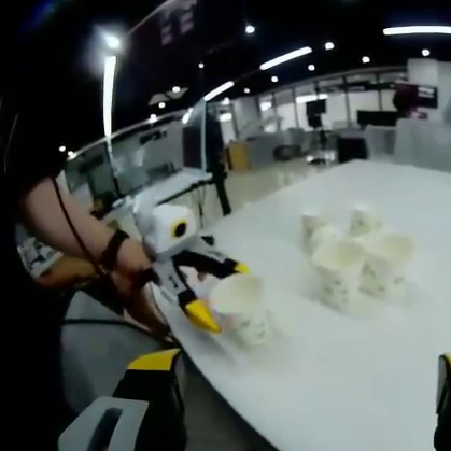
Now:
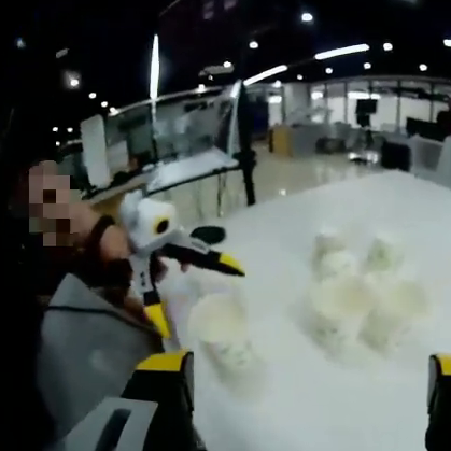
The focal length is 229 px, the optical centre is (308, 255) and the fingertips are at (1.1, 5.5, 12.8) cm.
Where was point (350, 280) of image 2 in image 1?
[340, 241]
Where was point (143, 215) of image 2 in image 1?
[159, 219]
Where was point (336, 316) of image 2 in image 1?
[337, 266]
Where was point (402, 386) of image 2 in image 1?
[406, 324]
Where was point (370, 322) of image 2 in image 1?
[366, 277]
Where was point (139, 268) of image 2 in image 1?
[165, 273]
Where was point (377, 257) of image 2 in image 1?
[358, 225]
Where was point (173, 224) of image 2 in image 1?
[190, 226]
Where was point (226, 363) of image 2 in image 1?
[249, 334]
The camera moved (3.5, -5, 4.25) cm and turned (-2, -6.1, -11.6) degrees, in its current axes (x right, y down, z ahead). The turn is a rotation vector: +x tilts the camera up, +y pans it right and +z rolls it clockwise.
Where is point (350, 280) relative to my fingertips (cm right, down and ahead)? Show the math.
In image 1: (340, 241)
Lens distortion: small
Corrected for the turn = (340, 241) rotated by (2, 6.1, 11.6) degrees = (368, 242)
Parallax in y = 242 - 280 = -38 px
Pixels from centre = 242 - 255 = -13 px
Depth = (focal length × move down - pixels from centre × move ahead) / parallax = (229 × (-5) - (-13) × 4.25) / (-38) = (-1145 - (-55.25)) / (-38) = -1089.75 / (-38) = 28.7 cm
Right of the camera = (x - centre x) × depth / focal length = (350 - 308) × 28.7 / 229 = 5.3 cm
Down from the camera = (y - centre y) × depth / focal length = (280 - 255) × 28.7 / 229 = 3.1 cm
Offset = (right, down, depth) - fingertips = (5.3, 3.1, 28.7) - (1.1, 5.5, 12.8) = (4.2, -2.4, 15.9) cm
If I closed now, would that point be between the fingertips? no
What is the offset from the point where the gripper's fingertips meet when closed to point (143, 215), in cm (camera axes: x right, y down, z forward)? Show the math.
In image 1: (159, 219)
Lens distortion: too large to triangulate
Depth by eye ≈ 23.6 cm
Right of the camera ≈ -21.1 cm
Down from the camera ≈ -5.1 cm
Offset = (right, down, depth) - fingertips = (-21.1, -5.1, 23.6) - (1.1, 5.5, 12.8) = (-22.2, -10.6, 10.8) cm
If I closed now, would that point be between the fingertips? no
